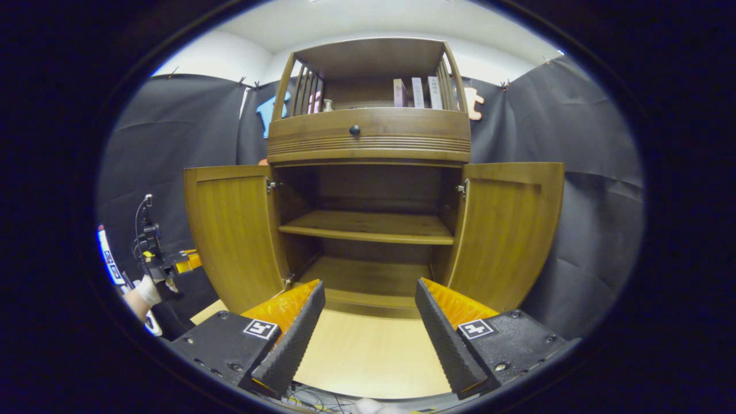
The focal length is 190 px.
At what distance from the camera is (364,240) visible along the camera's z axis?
0.489m

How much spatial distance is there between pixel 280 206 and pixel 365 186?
1.304 feet

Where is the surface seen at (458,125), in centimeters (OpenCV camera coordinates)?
(21.5, -23.7, 36.0)

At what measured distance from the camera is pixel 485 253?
0.285 m

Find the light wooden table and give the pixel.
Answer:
(368,356)

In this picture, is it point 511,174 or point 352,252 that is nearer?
point 511,174

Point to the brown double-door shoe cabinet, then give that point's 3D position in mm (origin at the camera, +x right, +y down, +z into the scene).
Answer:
(368, 138), at (-3, -198, 409)

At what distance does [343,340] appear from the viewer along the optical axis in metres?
0.441

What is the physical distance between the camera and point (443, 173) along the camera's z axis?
68.1 cm

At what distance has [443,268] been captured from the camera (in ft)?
1.748

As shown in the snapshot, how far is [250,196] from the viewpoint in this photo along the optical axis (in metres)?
0.404

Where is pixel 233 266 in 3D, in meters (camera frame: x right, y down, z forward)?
(-0.333, 0.152, 0.338)

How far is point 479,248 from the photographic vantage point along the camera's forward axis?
31.1 centimetres

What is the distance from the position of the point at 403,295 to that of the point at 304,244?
46.5 centimetres

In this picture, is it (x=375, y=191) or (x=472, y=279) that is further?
(x=375, y=191)

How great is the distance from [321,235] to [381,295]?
34.7 centimetres

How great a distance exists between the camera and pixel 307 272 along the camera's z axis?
0.750 metres

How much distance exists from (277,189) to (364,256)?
56.4 cm

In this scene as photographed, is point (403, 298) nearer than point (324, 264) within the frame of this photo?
Yes

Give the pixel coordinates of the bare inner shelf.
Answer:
(368,227)
